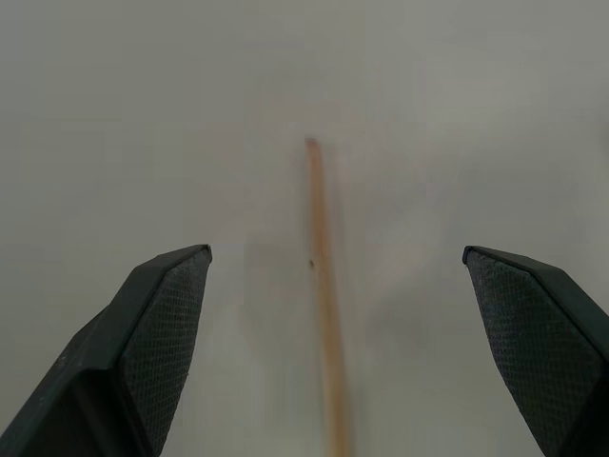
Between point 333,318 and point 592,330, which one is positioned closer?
point 592,330

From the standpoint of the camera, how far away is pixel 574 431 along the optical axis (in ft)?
0.202

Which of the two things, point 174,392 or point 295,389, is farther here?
point 295,389

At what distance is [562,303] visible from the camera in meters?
0.066

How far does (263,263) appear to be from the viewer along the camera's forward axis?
0.127 meters

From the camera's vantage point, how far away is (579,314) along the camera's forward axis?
0.209ft

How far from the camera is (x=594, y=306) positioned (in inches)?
2.57

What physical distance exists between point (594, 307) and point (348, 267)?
7.2 cm

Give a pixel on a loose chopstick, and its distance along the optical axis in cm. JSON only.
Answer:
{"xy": [324, 305], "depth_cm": 12.6}

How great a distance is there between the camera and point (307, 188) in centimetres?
13.1

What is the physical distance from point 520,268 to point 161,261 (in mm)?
75

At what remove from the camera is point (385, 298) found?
4.90 inches

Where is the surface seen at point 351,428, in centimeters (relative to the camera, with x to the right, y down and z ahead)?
(1.6, 6.3, 12.0)

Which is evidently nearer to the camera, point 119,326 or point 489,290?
point 119,326

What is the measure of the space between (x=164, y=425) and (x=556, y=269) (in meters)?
0.082

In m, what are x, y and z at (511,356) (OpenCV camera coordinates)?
(0.045, 0.027, 0.080)

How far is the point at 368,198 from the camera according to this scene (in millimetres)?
130

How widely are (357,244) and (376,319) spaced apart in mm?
26
